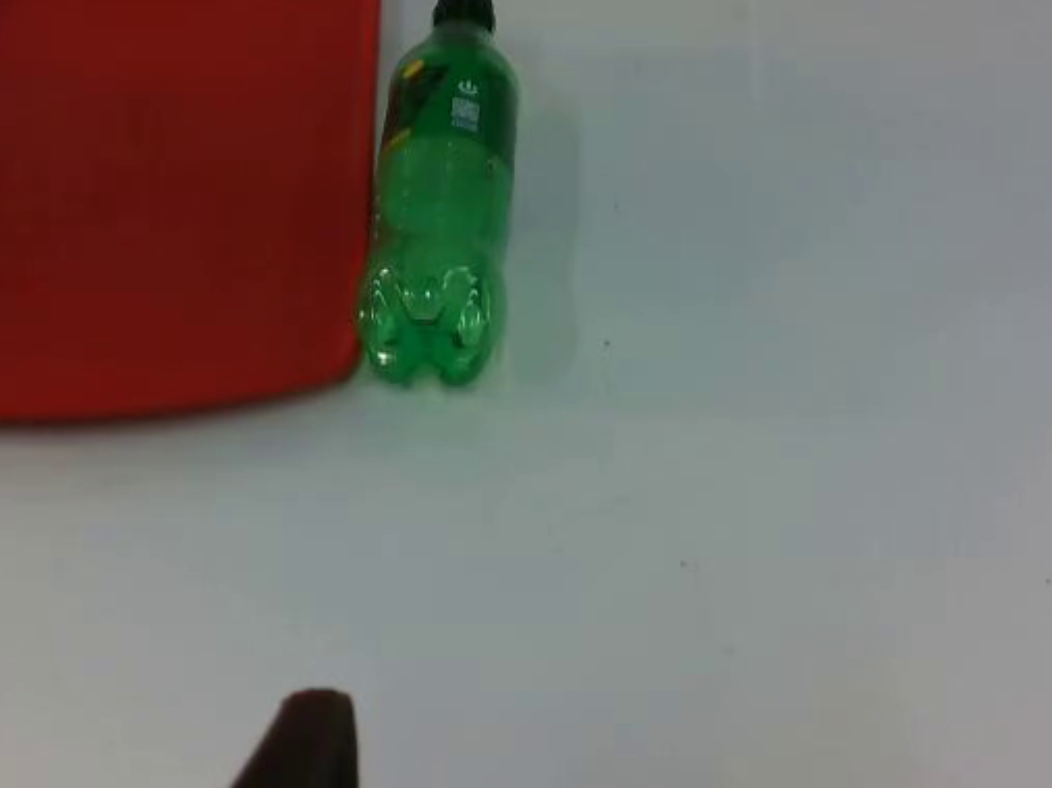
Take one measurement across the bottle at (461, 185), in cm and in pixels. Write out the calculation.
True size ≈ 5.8 cm
Endpoints: (376, 174), (510, 192)
Size in the image = √((510 - 376)² + (192 - 174)²) = 135 px
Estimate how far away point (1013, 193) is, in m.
0.571
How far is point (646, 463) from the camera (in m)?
0.485
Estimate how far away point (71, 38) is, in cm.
69.0
